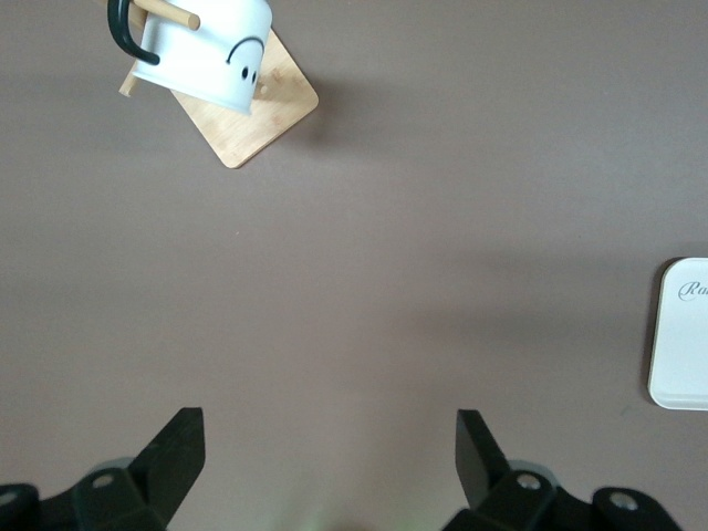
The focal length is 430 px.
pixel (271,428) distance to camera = 26 inches
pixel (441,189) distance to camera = 23 inches
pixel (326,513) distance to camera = 27 inches
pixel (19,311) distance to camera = 26 inches
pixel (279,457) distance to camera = 27 inches
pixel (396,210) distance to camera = 24 inches
